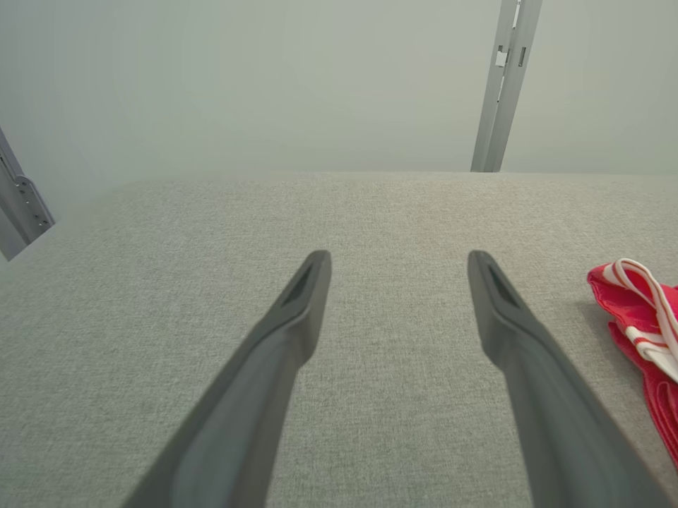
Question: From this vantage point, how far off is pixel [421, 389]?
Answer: About 19.9 centimetres

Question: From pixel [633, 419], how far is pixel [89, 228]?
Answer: About 47.5 centimetres

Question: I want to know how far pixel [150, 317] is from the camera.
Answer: About 25.5 centimetres

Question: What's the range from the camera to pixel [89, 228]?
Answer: About 37.0 centimetres

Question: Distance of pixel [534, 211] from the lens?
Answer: About 34.5 centimetres

